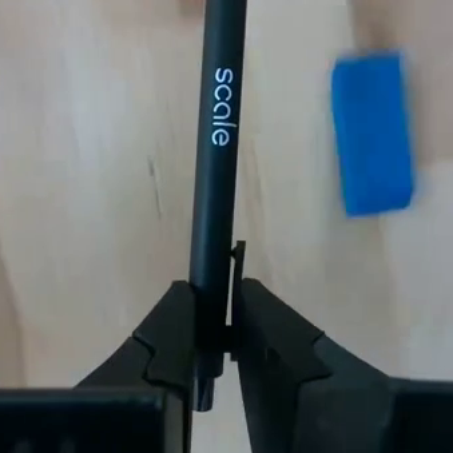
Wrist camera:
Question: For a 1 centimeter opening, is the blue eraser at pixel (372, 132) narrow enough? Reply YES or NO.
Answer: NO

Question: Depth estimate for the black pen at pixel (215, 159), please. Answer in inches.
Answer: 3.7 inches from the camera.

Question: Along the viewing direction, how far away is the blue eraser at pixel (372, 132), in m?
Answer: The blue eraser at pixel (372, 132) sits about 0.137 meters away.

